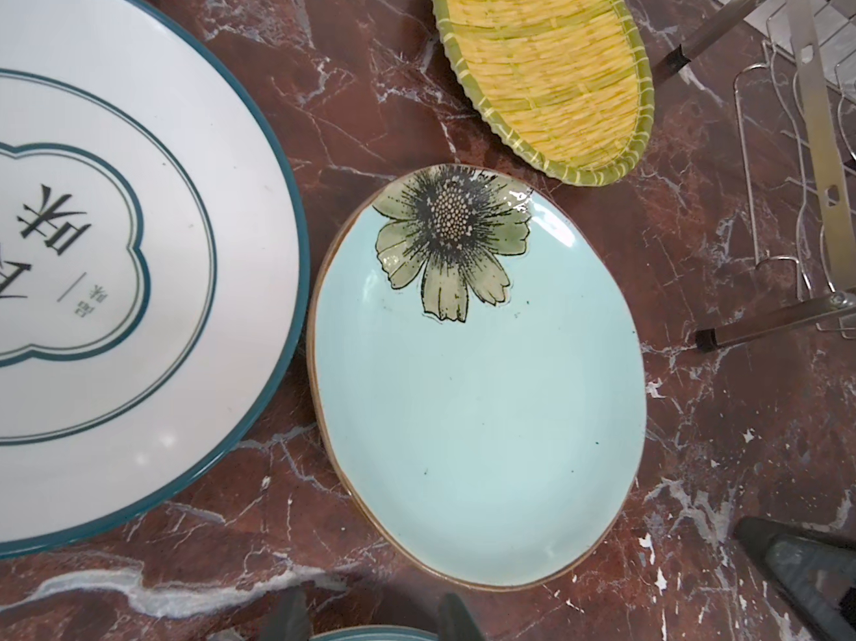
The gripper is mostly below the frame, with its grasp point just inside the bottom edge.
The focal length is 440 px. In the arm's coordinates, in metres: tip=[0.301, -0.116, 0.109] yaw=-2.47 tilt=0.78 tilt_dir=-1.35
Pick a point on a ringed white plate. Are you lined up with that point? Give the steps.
Ringed white plate: pixel (15, 252)
Where the gripper would land if lowered straight down: (278, 552)
Offset right in the image ~ -0.102 m
Offset up in the image ~ 0.104 m
Image right, in the arm's axes = (cos(yaw), sin(yaw)) = (cos(-2.47), sin(-2.47)) = (-0.783, -0.622)
Image up, in the arm's axes = (-sin(yaw), cos(yaw)) = (0.622, -0.783)
Move = offset right * image right + offset up * image up = -0.102 * (-0.783, -0.622) + 0.104 * (0.622, -0.783) = (0.145, -0.018) m
Target = tip + move = (0.301, -0.116) + (0.145, -0.018) = (0.446, -0.134) m
Distance to move = sqrt(0.145**2 + (-0.018)**2) = 0.146 m
Lined up (within 0.02 m)? 0.146 >= 0.02, so no
